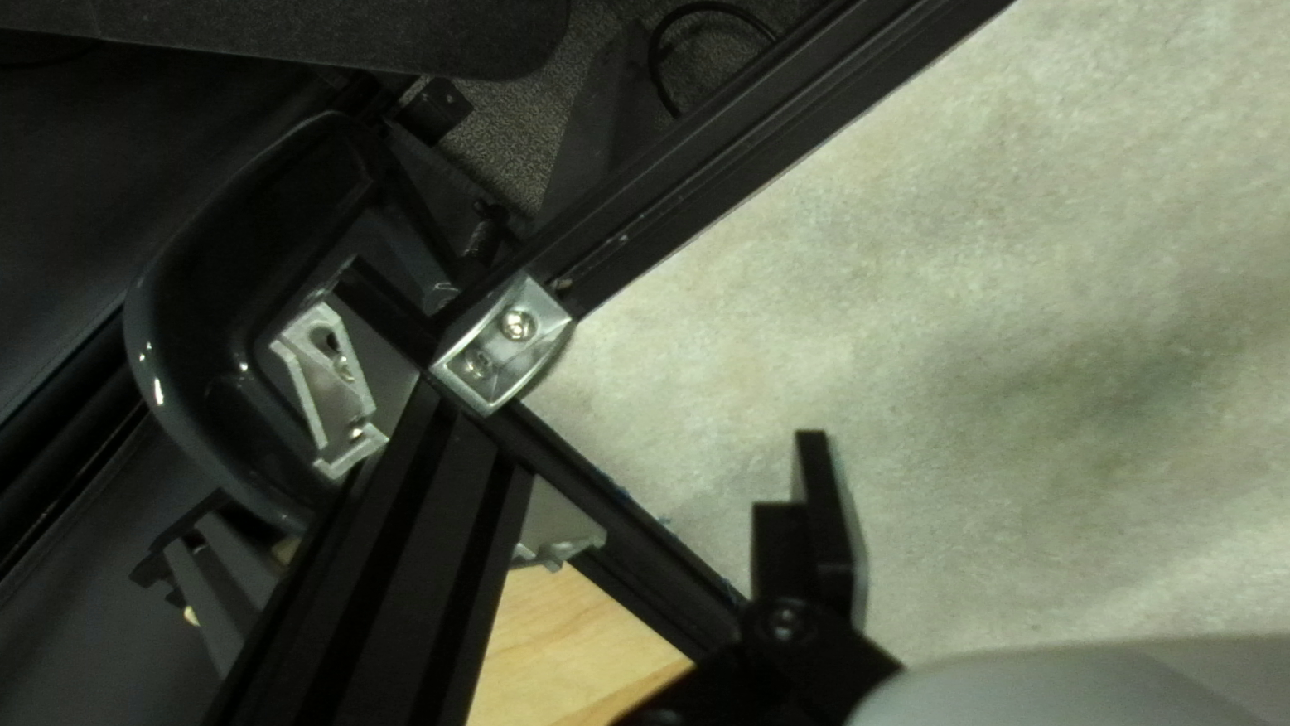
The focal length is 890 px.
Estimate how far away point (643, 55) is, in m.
1.029
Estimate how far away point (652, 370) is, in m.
0.240
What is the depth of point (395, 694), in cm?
16.5
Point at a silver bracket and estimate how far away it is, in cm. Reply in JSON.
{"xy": [509, 336], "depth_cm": 22.6}
